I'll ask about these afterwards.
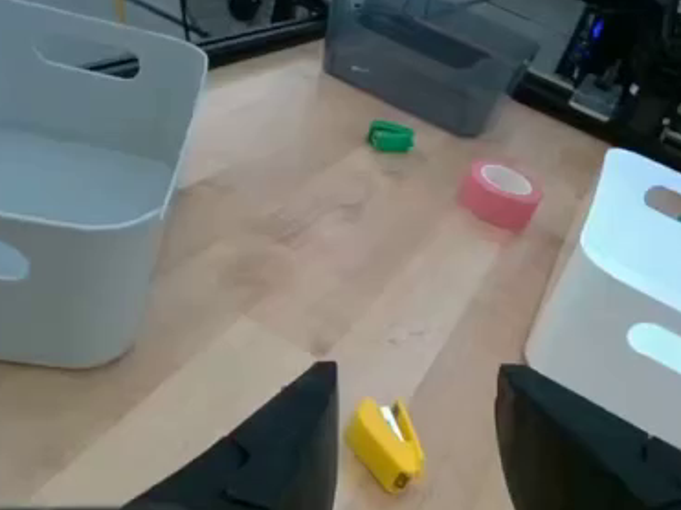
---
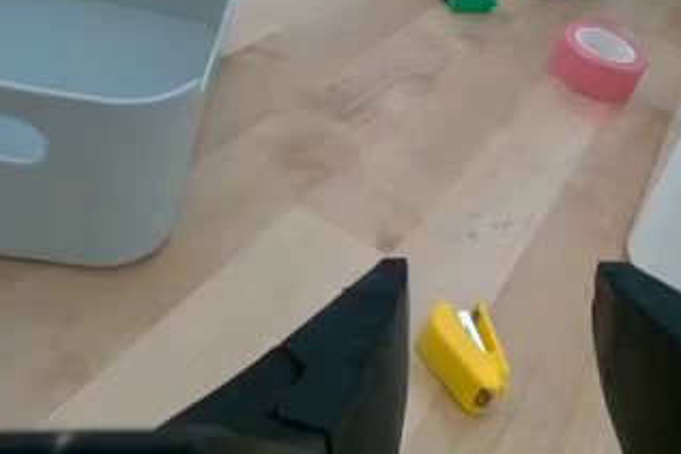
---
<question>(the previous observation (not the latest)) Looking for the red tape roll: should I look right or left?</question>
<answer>right</answer>
